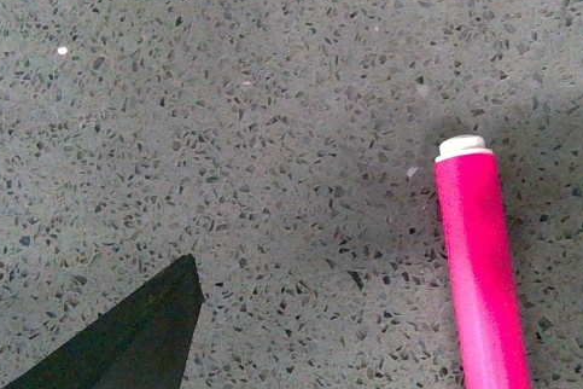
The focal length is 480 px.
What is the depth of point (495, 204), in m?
0.116
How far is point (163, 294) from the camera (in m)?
0.084
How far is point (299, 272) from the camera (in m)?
0.133
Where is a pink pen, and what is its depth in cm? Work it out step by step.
Position in the image: (496, 369)
Edges: (454, 298), (515, 288)
Apparent size = √((515 - 454)² + (298 - 288)²) = 62 px
True size ≈ 1.4 cm
Depth = focal length · true size / apparent size = 480 · 1.4 / 62 = 10.8 cm
